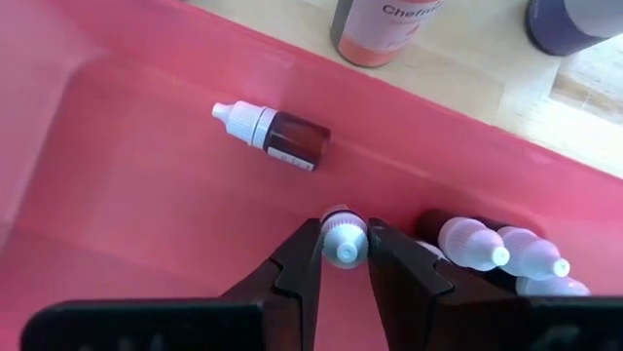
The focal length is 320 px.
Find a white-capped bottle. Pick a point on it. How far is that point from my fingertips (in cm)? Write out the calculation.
Where the fingertips would meet: pixel (348, 230), depth ≈ 10.9 cm
White-capped bottle: pixel (537, 262), depth ≈ 10.5 cm
Ahead = object depth − fingertip depth = 10.5 − 10.9 = -0.4 cm
Right of the fingertips ≈ 6.4 cm
Down from the fingertips ≈ 1.0 cm
Total distance = √(ahead² + right² + down²) = √((-0.4)² + 6.4² + 1.0²) = 6.5 cm
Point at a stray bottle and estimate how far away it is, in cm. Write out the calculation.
Position in the image: (293, 139)
Opposite edges: (213, 108), (323, 152)
Size in pixels = √((323 − 213)² + (152 − 108)²) = 118 px
Actual size ≈ 4.9 cm
Distance from the camera = focal length × actual size ÷ size in pixels = 320 × 4.9 ÷ 118 = 13.3 cm
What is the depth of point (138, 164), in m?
0.138
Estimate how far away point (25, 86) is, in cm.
13.2
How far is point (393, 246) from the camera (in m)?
0.082
